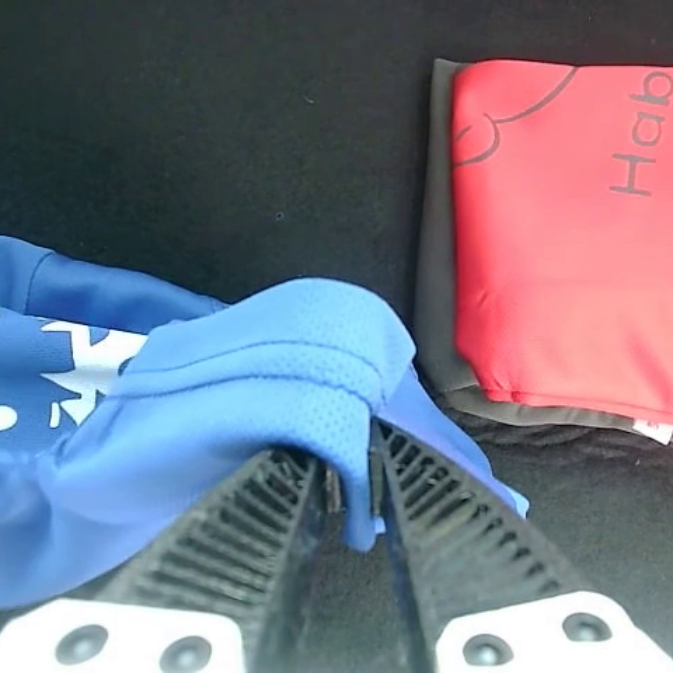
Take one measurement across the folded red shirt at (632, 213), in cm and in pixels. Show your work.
Real size: about 14.3 cm
Opposite edges: (623, 430), (639, 66)
Size in the image = sqrt((639 - 623)^2 + (430 - 66)^2) = 364 px
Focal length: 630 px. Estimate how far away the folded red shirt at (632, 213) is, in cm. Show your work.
Distance = focal length * real size / size in the image = 630 * 14.3 / 364 = 24.8 cm
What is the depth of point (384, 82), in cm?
27.3
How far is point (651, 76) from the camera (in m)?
0.25
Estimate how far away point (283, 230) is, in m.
0.27
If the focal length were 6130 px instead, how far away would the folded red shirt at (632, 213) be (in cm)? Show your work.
Distance = focal length * real size / size in the image = 6130 * 14.3 / 364 = 240.8 cm
